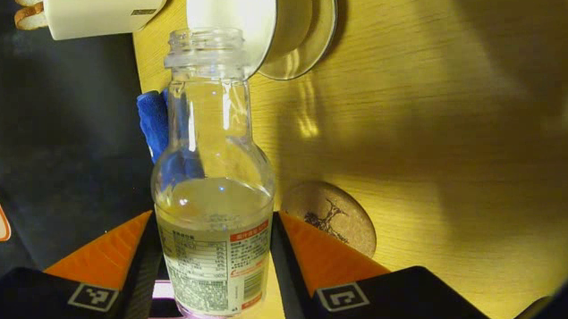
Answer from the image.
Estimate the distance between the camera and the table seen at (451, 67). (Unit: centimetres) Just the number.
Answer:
10.6
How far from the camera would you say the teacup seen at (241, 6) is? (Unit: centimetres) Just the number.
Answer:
13.3
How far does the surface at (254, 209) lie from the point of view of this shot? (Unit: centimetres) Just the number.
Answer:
11.7
